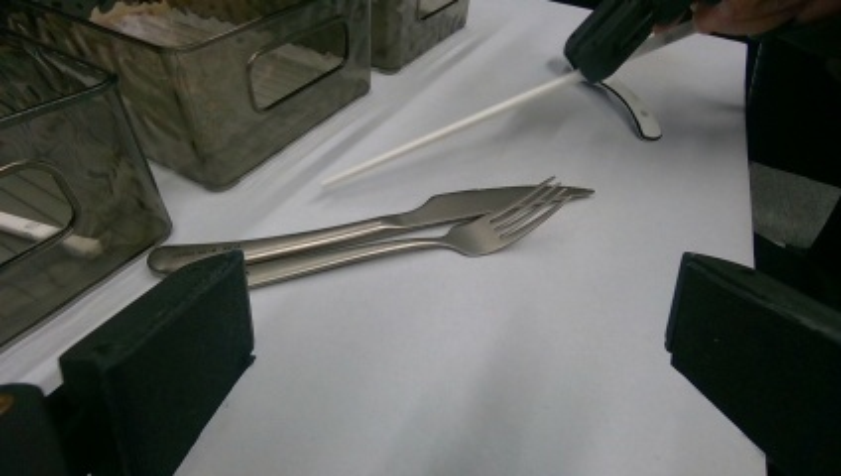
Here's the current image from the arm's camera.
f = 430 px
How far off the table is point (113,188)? 3.7 centimetres
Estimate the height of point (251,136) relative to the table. 2.2 centimetres
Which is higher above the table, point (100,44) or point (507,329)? point (100,44)
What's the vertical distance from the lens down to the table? 15.4 centimetres
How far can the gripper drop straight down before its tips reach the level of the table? 7.0 centimetres
